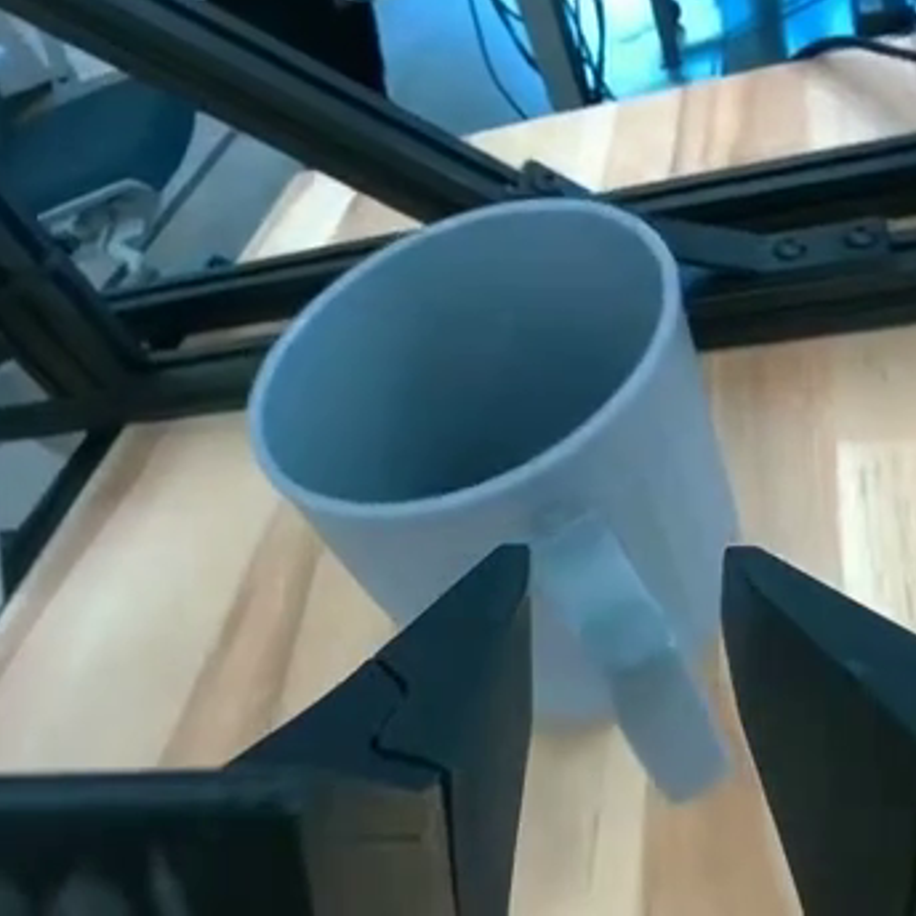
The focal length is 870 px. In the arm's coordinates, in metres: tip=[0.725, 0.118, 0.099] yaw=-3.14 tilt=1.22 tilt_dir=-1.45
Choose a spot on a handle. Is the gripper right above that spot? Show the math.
Handle: pixel (589, 587)
Spot straight below the gripper: (696, 693)
Gap right in the image ≈ -0.012 m
Gap up in the image ≈ 0.013 m
Image right, in the arm's axes = (cos(yaw), sin(yaw)) = (cos(-3.14), sin(-3.14)) = (-1.000, -0.002)
Image up, in the arm's axes = (-sin(yaw), cos(yaw)) = (0.002, -1.000)
Move = gap right · image right + gap up · image up = -0.012 · (-1.000, -0.002) + 0.013 · (0.002, -1.000) = (0.012, -0.013) m
Goal = tip + move = (0.725, 0.118) + (0.012, -0.013) = (0.737, 0.105) m
Distance to move = √(0.012² + (-0.013)²) = 0.018 m
Lined up (within 0.02 m)? 0.018 < 0.02, so yes
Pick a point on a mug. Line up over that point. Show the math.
Mug: pixel (483, 414)
Spot straight below the gripper: (696, 693)
Gap right in the image ≈ -0.044 m
Gap up in the image ≈ 0.089 m
Image right, in the arm's axes = (cos(yaw), sin(yaw)) = (cos(-3.14), sin(-3.14)) = (-1.000, -0.002)
Image up, in the arm's axes = (-sin(yaw), cos(yaw)) = (0.002, -1.000)
Move = gap right · image right + gap up · image up = -0.044 · (-1.000, -0.002) + 0.089 · (0.002, -1.000) = (0.044, -0.089) m
Goal = tip + move = (0.725, 0.118) + (0.044, -0.089) = (0.769, 0.029) m
Distance to move = √(0.044² + (-0.089)²) = 0.099 m
Lined up already (within 0.02 m)? 0.099 ≥ 0.02, so no
